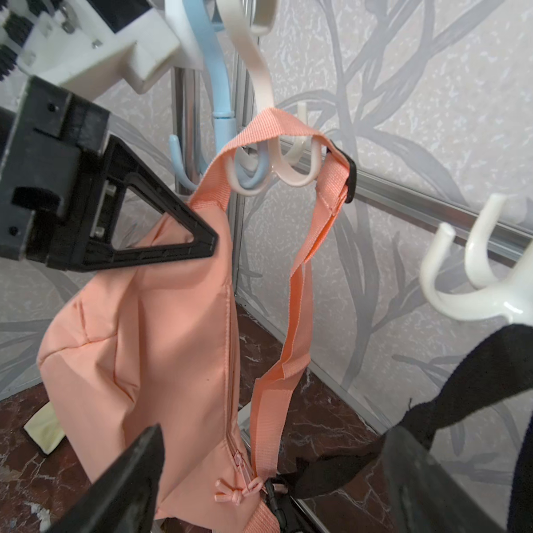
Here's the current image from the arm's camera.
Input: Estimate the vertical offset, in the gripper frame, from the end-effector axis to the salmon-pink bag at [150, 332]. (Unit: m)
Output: The gripper's vertical error to the salmon-pink bag at [150, 332], expressed in its own frame, is 0.047 m down.
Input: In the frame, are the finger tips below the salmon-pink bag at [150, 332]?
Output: Yes.
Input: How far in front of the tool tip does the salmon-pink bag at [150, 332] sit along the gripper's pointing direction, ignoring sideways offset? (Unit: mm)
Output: Along the gripper's pointing direction, the salmon-pink bag at [150, 332] lies ahead of the fingertips by 110 mm.
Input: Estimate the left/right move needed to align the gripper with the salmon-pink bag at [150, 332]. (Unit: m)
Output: Taken left-right from the claw, the salmon-pink bag at [150, 332] is located 0.088 m left.
